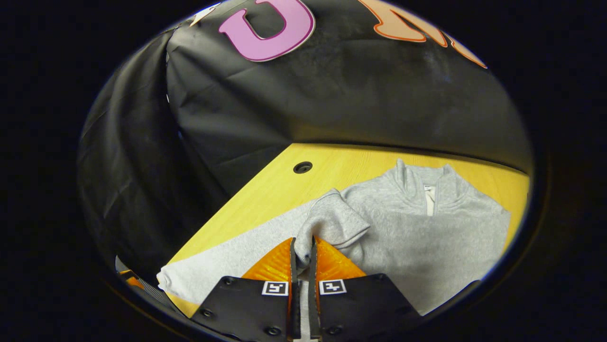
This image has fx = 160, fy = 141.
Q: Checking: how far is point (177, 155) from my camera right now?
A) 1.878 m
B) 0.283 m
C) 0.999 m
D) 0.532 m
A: D) 0.532 m
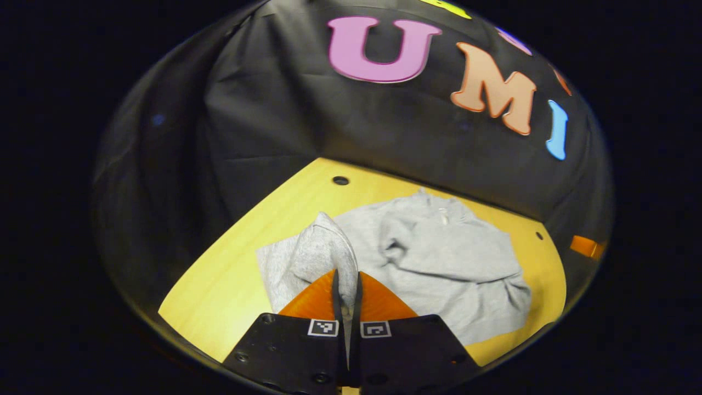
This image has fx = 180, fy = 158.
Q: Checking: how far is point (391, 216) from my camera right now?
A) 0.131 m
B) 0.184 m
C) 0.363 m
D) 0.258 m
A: C) 0.363 m
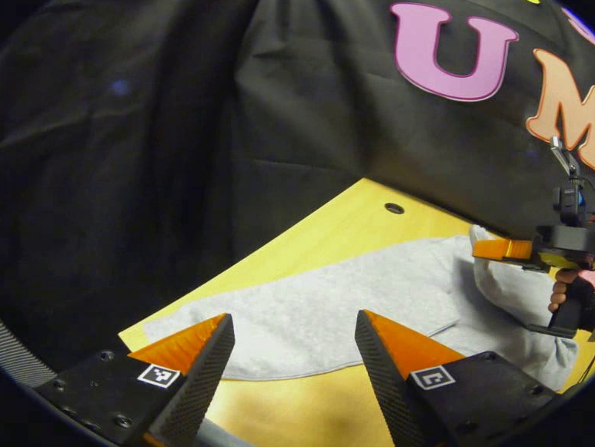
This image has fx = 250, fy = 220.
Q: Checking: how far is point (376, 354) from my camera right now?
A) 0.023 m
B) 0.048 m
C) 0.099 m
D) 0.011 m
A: C) 0.099 m
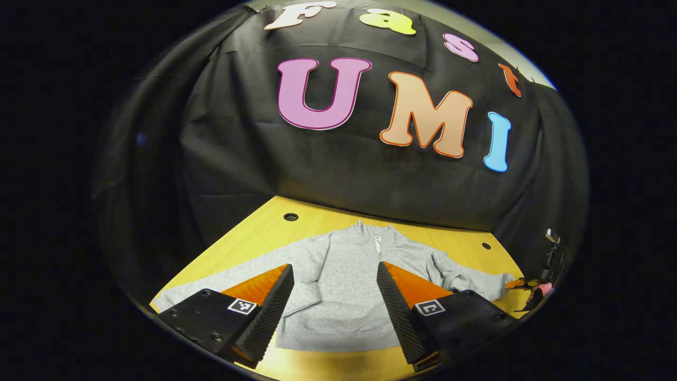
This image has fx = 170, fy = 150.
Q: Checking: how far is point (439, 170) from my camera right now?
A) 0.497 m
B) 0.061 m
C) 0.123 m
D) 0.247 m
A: A) 0.497 m
